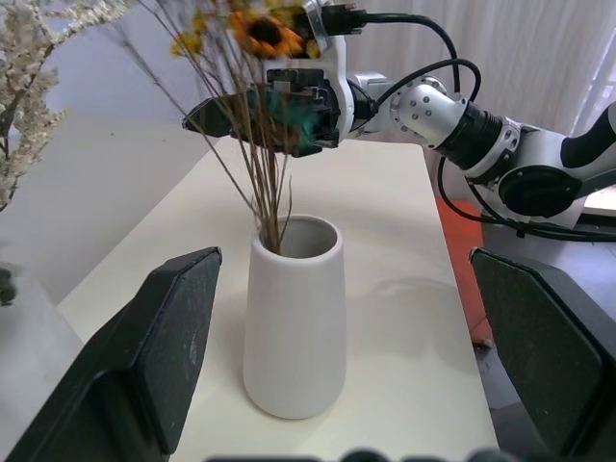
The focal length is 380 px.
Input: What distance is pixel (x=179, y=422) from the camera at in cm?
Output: 7.3 centimetres
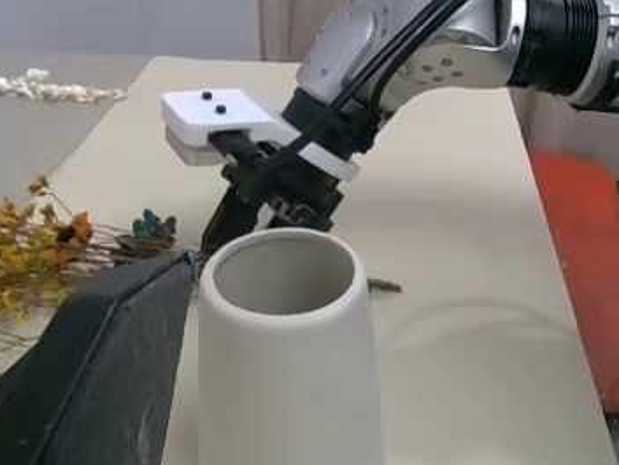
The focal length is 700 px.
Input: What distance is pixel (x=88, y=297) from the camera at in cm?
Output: 8.1 centimetres
